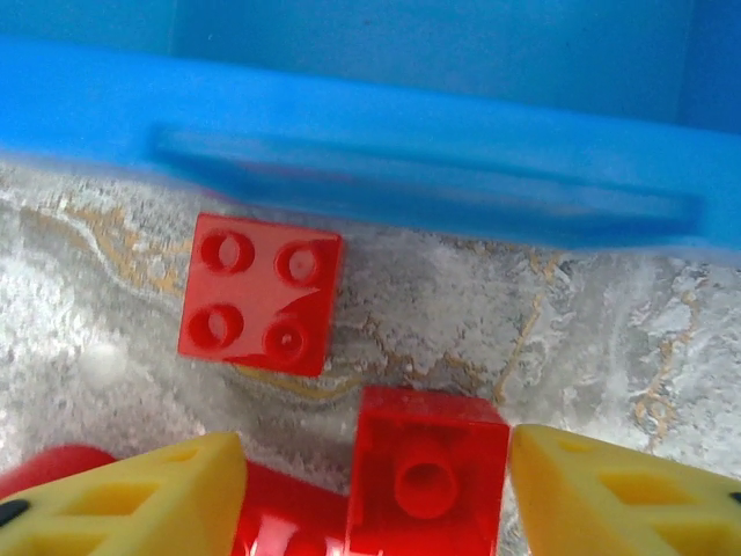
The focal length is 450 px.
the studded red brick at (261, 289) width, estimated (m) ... 0.03
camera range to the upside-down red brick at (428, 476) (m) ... 0.10
